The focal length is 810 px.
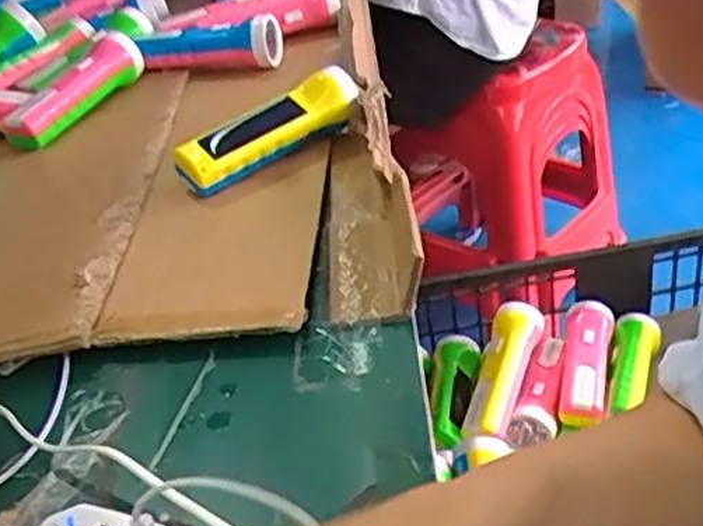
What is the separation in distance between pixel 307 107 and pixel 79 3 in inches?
18.77

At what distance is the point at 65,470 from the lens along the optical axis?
0.432m

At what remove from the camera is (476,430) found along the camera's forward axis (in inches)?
30.54

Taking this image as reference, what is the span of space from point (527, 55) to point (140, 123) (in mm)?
763

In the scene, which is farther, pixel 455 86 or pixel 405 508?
pixel 455 86

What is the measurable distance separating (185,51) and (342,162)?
0.954 feet

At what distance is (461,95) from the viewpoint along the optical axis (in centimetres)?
129.1

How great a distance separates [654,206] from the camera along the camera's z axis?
216.4cm

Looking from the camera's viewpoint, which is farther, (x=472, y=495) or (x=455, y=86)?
(x=455, y=86)

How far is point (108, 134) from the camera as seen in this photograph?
32.29 inches

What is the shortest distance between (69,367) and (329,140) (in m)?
0.308

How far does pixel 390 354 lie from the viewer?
490 mm

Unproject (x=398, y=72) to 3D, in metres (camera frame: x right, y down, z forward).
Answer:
(0.071, -0.290, 1.235)

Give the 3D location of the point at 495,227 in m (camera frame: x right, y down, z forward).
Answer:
(0.246, -0.061, 1.388)

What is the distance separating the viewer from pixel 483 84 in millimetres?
1306

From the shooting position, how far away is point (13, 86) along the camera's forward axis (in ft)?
2.722

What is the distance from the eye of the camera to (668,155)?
2.216 meters

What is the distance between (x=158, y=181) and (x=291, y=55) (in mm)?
261

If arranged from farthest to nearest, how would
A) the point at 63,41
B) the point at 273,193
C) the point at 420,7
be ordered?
the point at 420,7, the point at 63,41, the point at 273,193

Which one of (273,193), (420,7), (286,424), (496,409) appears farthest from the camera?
(420,7)

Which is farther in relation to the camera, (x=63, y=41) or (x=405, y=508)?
(x=63, y=41)

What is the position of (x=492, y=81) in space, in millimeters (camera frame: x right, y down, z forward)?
(228, -294, 1314)

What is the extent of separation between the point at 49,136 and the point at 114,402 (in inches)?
14.99
